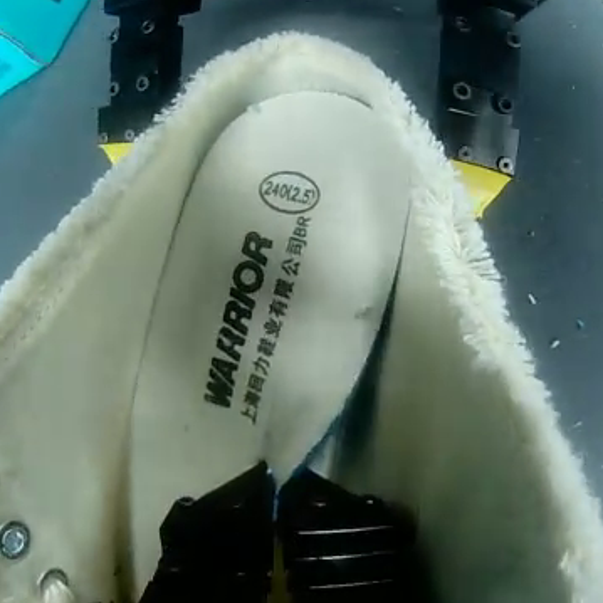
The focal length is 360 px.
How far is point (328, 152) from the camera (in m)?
0.09
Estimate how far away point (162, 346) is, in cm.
9.9
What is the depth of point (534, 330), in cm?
9.7
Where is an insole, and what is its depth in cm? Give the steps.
Location: (277, 276)
Edges: (152, 318), (356, 380)
Span in pixels = √((356 − 152)² + (380 − 318)²) = 213 px
Physical span ≈ 6.0 cm
Depth = focal length × physical span / span in pixels = 360 × 6.0 / 213 = 10.1 cm
